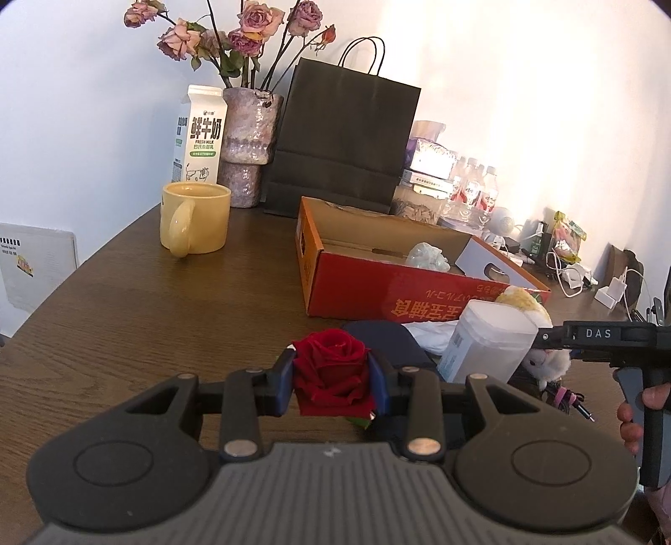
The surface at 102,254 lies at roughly 32.3 centimeters from the camera.
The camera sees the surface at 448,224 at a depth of 68.0 centimeters.
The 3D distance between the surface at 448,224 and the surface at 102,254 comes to 67.4 centimeters.
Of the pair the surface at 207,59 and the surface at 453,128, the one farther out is the surface at 453,128.
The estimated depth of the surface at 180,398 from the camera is 7.6 centimeters.
